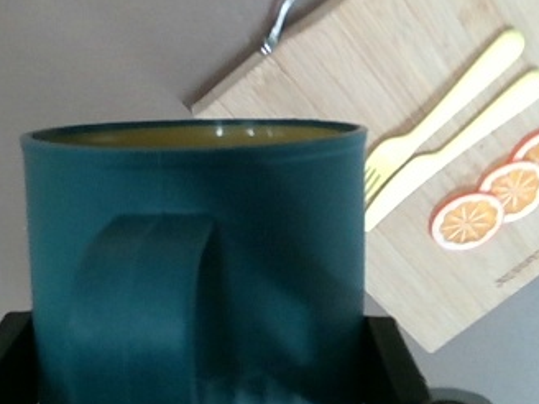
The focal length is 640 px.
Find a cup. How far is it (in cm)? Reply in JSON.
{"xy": [196, 247], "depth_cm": 9.9}
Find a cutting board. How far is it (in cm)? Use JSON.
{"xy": [375, 55], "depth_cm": 42.4}
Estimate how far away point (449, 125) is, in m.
0.460
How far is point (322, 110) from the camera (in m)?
0.435
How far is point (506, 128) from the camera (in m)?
0.474
